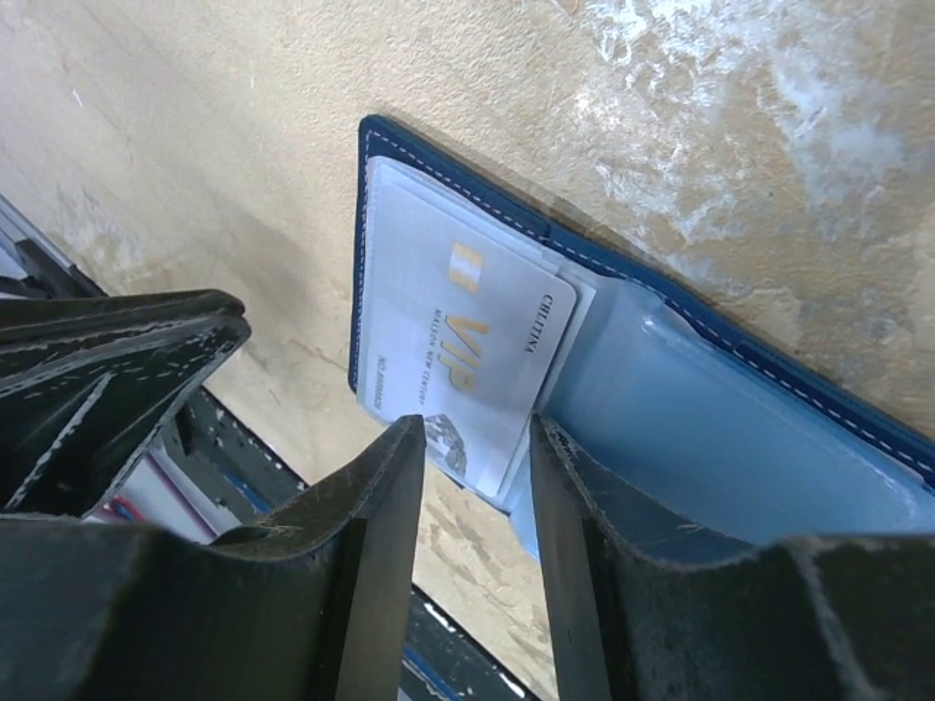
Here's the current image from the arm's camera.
Starting from the card holder at pixel x=719, y=427, which way in the image do you go to reach the wallet at pixel x=494, y=320: up or down?
a) up
b) down
a

Does steering the gripper right carry it away from the card holder at pixel x=719, y=427?
a) Yes
b) No
b

With the card holder at pixel x=719, y=427 as reference, pick right or left: where is the wallet at pixel x=494, y=320 in the image?
a) left
b) right
a

